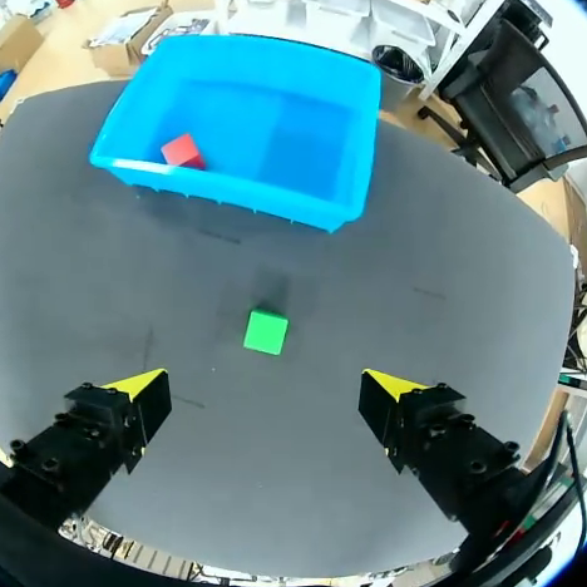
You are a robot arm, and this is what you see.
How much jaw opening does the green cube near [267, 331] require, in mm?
approximately 31 mm

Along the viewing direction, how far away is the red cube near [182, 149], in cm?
approximately 20.6 cm

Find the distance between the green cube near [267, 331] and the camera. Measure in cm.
approximately 20.5 cm

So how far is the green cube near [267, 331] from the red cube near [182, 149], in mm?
approximately 175 mm

